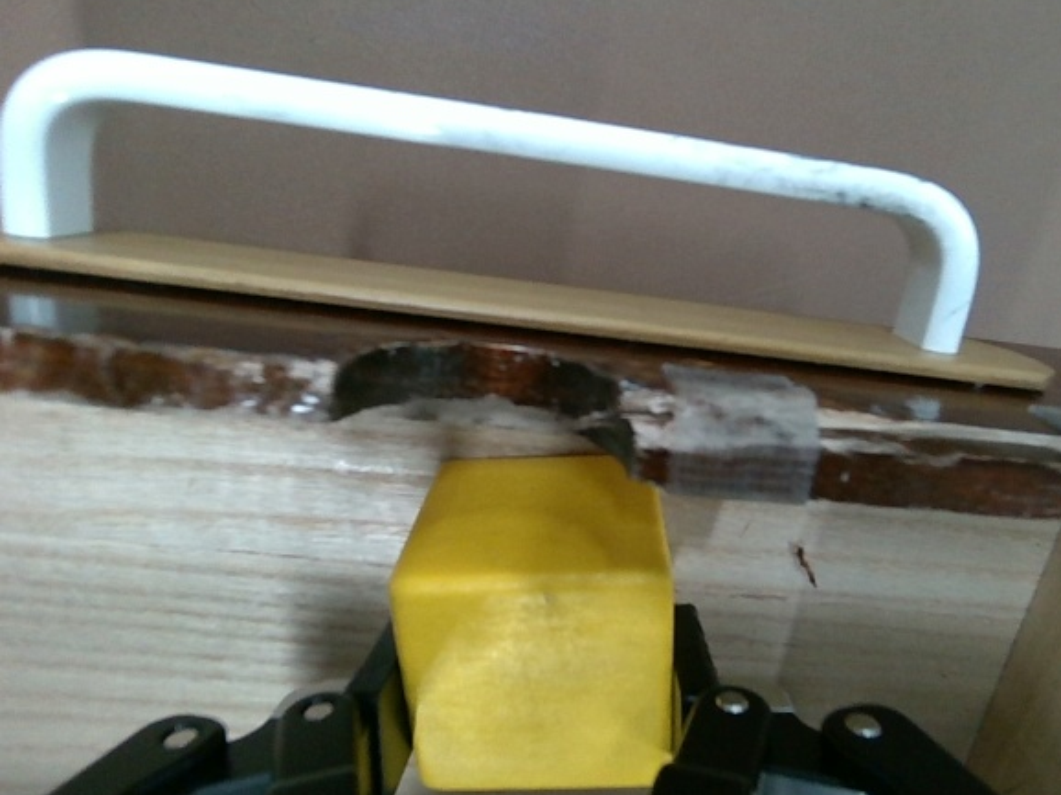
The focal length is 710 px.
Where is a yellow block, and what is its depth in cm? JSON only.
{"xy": [533, 586], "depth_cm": 11.6}
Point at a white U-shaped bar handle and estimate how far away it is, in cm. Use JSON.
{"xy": [55, 105], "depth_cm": 10.8}
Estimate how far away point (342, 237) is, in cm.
25.6
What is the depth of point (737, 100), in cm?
25.1
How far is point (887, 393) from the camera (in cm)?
10.9
